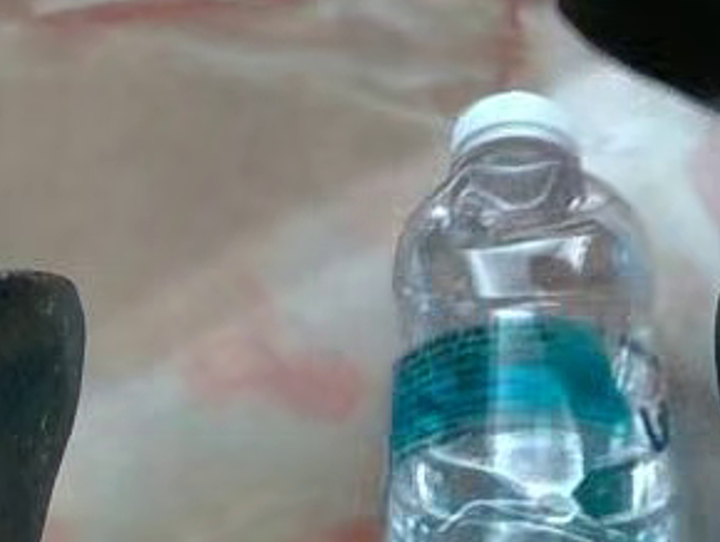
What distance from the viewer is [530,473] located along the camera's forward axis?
0.154 metres

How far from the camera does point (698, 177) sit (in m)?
0.252

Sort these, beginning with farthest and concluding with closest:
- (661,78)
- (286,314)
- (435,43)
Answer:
1. (435,43)
2. (286,314)
3. (661,78)

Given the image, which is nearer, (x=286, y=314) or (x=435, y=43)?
(x=286, y=314)

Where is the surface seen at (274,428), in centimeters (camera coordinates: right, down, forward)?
(-1.8, 3.4, 21.8)

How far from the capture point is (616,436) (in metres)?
0.158

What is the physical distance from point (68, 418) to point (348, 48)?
213mm

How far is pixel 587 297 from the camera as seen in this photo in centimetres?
17.5

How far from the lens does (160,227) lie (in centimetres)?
25.8

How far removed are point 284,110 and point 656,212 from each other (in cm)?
10.4

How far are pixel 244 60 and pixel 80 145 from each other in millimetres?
55

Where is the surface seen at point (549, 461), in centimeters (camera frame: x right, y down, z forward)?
(2.9, 2.9, 15.5)

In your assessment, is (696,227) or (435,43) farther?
(435,43)

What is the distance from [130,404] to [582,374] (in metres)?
0.108

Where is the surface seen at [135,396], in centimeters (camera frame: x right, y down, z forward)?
(-5.1, 2.8, 22.6)

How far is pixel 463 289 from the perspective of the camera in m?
0.182

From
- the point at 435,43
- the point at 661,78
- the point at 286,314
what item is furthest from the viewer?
the point at 435,43

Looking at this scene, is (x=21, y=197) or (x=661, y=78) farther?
(x=21, y=197)

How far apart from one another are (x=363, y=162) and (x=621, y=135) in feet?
0.222

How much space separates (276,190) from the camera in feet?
0.861

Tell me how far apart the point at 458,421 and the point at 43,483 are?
0.273ft

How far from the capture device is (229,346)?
0.232m

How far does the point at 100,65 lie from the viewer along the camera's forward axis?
0.304 meters
